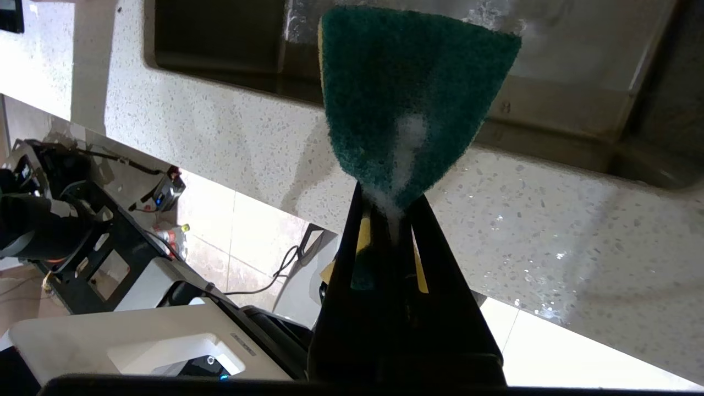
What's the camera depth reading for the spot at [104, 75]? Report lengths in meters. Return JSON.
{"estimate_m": 0.44}
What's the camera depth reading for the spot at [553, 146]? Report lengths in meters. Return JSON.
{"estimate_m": 0.32}
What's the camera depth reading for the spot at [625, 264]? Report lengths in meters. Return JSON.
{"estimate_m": 0.22}
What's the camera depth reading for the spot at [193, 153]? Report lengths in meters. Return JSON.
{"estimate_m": 0.38}
